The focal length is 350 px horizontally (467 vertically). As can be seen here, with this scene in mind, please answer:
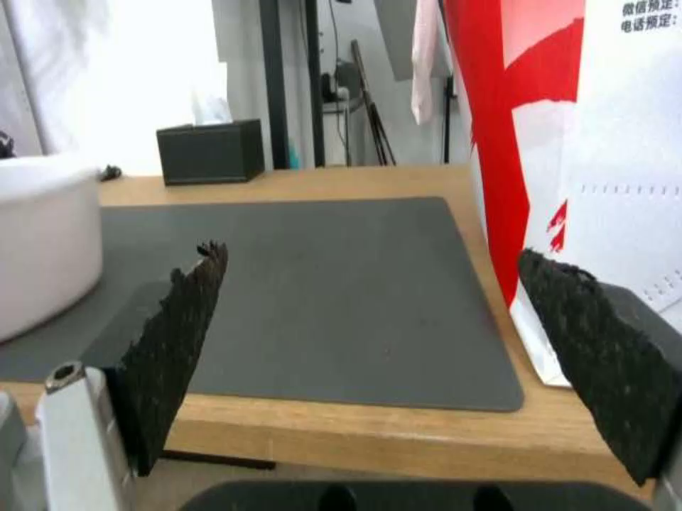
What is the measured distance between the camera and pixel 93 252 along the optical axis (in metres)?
0.396

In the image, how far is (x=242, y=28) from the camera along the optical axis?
0.941m

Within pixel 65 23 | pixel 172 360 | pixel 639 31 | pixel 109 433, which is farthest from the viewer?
pixel 65 23

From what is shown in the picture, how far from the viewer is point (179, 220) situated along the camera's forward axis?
56.9 cm

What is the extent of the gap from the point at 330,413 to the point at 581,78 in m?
0.208

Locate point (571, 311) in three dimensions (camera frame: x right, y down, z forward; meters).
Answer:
(0.064, 0.012, 0.096)

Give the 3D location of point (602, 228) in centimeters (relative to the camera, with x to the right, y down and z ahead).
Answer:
(14.7, -1.1, 19.5)

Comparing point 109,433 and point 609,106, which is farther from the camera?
point 609,106

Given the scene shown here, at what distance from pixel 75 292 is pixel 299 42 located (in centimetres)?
119.5

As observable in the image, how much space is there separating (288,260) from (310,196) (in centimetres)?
24.2

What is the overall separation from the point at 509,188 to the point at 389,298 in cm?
14.0

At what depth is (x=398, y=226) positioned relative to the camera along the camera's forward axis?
48.5cm

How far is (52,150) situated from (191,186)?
1.661 ft

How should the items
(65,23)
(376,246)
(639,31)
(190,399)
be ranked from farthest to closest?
1. (65,23)
2. (376,246)
3. (190,399)
4. (639,31)

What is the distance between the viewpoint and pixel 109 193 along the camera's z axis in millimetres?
774

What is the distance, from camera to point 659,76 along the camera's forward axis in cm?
17.2

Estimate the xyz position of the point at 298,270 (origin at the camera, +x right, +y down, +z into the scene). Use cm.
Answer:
(-5.1, 1.4, 39.6)

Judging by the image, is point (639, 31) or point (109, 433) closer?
point (109, 433)

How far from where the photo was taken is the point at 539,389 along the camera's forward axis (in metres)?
0.230

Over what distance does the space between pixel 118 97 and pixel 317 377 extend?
0.923 meters

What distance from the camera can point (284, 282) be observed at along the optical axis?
0.380 m

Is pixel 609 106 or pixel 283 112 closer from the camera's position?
pixel 609 106

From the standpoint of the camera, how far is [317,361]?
0.270 metres
